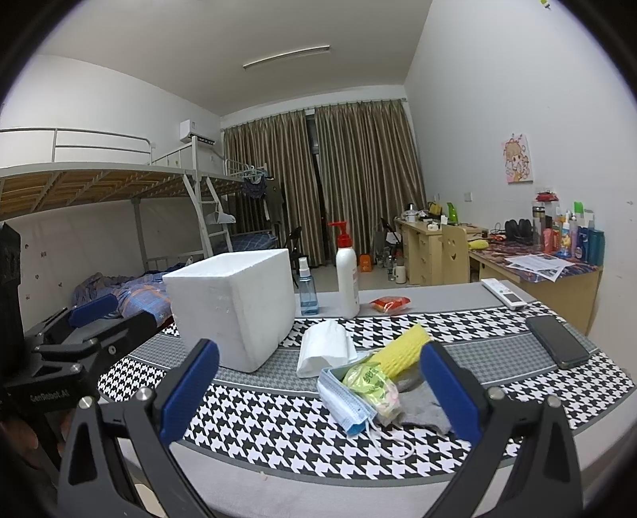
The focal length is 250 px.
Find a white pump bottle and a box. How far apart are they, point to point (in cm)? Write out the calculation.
White pump bottle: at (347, 274), depth ≈ 48.1 cm
Box: at (235, 307), depth ≈ 31.8 cm
Difference in the image plane ≈ 17.6 cm
Depth difference = 48.1 − 31.8 = 16.3 cm
Distance = √(difference in the image plane² + depth difference²) = √(17.6² + 16.3²) = 24.0 cm
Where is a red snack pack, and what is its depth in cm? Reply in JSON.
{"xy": [390, 305], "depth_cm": 49.6}
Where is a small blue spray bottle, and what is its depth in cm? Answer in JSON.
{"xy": [306, 288], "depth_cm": 53.7}
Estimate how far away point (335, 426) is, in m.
0.235
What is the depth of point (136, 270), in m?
2.139
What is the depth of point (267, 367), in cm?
36.2
